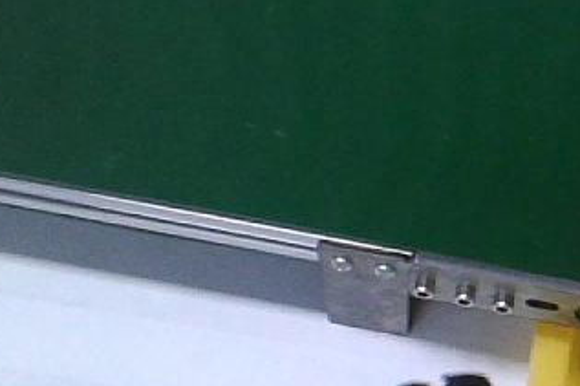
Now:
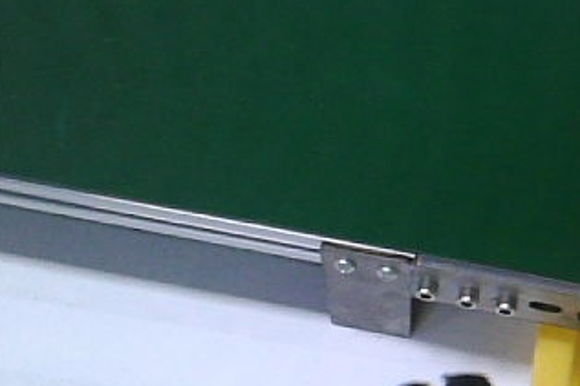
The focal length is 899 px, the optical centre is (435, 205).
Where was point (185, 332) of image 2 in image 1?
[183, 330]
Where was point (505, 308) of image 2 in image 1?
[502, 306]
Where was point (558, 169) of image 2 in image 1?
[556, 167]
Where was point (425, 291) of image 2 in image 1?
[422, 289]
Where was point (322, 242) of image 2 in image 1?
[320, 240]
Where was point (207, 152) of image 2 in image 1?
[205, 151]
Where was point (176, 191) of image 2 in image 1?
[174, 189]
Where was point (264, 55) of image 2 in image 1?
[262, 54]
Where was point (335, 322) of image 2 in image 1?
[333, 321]
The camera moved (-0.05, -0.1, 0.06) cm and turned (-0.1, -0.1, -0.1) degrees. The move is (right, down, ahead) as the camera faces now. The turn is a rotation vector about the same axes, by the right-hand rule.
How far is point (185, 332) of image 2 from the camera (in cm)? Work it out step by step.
Same point in image 1: (183, 330)
Lens distortion: small
With the camera's turn undone = (183, 330) rotated by (0.1, 0.1, 0.1) degrees = (185, 328)
Shift in y = 328 - 332 = -4 px, too small to triangulate
Depth by eye ≈ 37.1 cm
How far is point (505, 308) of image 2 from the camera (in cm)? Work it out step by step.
Same point in image 1: (502, 306)
Lens distortion: small
With the camera's turn undone = (502, 306) rotated by (0.1, 0.1, 0.1) degrees = (503, 305)
Shift in y = 305 - 308 = -3 px, too small to triangulate
Depth by eye ≈ 32.0 cm
